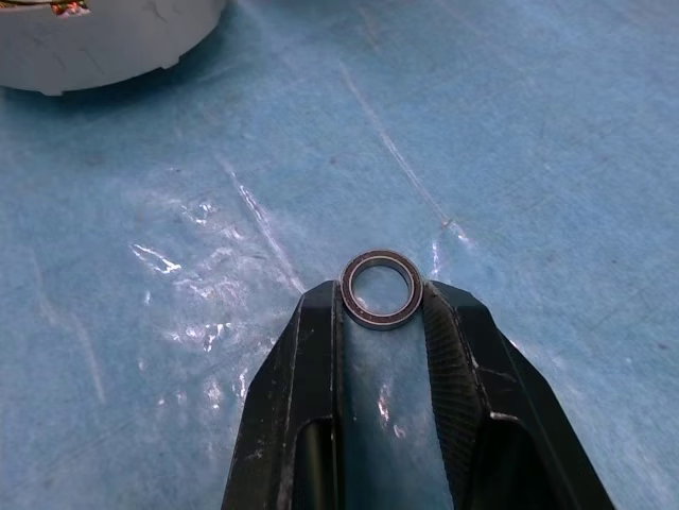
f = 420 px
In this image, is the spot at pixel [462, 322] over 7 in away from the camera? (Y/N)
N
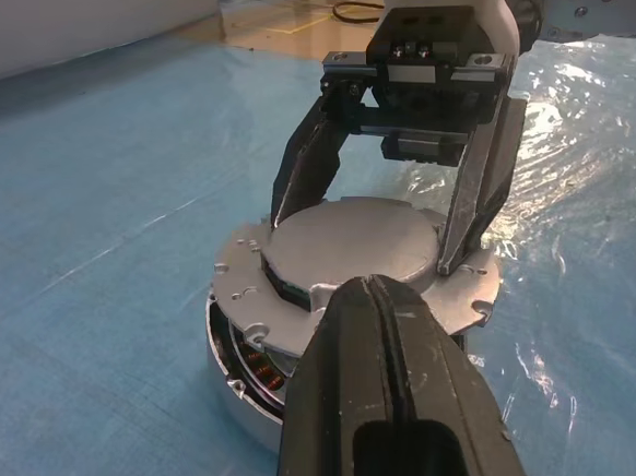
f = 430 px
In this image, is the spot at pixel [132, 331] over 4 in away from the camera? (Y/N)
Y
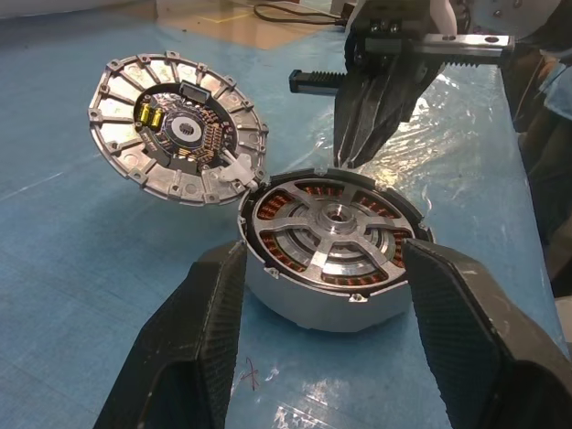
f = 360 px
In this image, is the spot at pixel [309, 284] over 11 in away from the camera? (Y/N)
N
